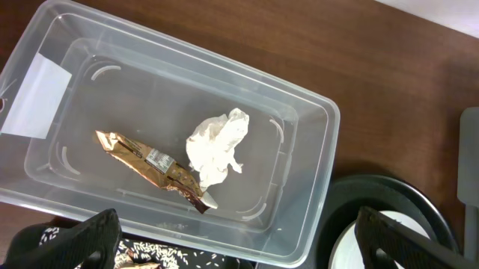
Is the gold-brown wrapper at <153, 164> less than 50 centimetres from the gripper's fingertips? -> Yes
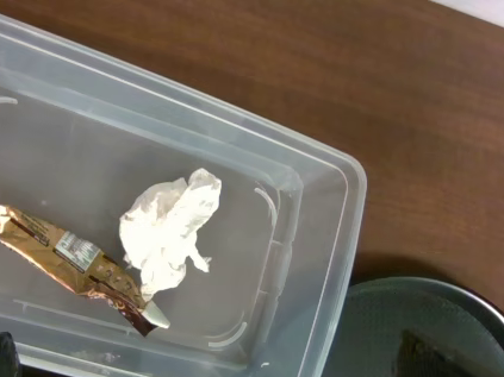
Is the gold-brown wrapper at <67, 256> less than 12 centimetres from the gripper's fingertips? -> No
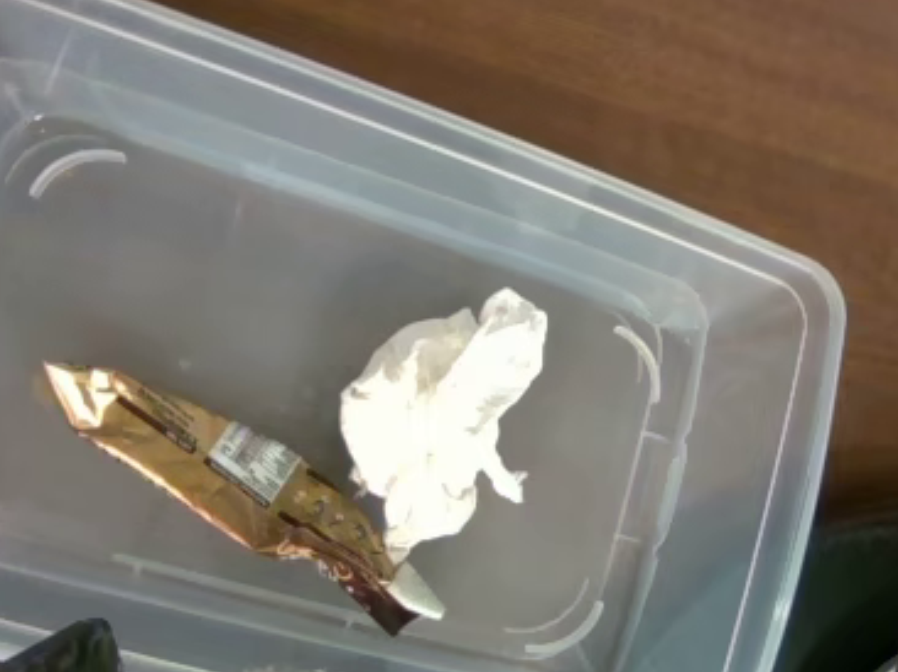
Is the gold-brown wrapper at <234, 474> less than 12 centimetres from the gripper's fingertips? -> No
